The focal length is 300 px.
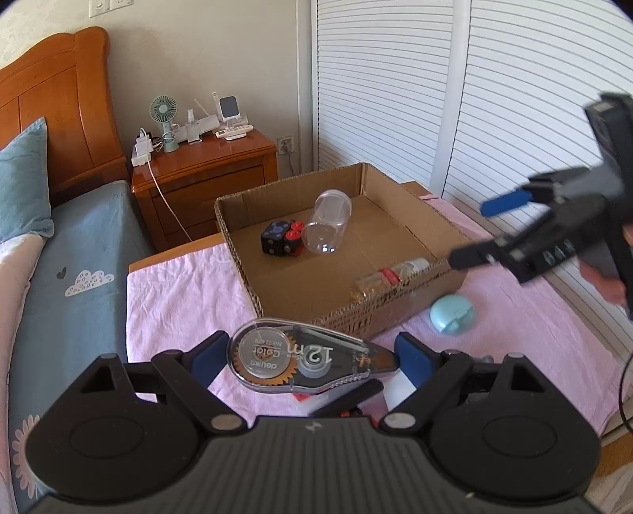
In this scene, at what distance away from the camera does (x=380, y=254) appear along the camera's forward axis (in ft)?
1.246

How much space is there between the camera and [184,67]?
0.874 m

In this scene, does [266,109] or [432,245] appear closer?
[432,245]

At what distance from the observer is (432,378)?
7.8 cm

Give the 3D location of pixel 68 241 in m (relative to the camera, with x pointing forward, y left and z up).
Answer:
(0.582, 0.649, 0.065)

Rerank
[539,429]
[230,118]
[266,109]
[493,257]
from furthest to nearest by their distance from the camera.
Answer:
1. [266,109]
2. [230,118]
3. [493,257]
4. [539,429]

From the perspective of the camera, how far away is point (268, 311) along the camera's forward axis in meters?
0.318

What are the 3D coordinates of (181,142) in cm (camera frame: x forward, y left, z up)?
(95.4, 48.9, 46.2)

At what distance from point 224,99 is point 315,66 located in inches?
18.77

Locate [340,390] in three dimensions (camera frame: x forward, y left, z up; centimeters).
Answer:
(22.9, -2.3, -10.3)

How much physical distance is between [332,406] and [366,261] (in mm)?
199

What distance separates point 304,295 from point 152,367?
25.5 centimetres

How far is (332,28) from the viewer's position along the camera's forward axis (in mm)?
861

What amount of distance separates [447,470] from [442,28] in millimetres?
818

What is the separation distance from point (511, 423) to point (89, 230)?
859 millimetres

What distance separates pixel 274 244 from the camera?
0.373m

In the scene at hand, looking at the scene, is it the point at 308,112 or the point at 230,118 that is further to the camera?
the point at 308,112

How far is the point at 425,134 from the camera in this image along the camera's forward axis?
733 millimetres

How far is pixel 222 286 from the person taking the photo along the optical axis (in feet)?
1.198

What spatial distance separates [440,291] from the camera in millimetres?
315

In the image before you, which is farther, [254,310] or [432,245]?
[432,245]

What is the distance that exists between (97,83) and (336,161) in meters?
1.024

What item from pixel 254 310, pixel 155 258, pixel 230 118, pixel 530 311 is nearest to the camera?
pixel 254 310
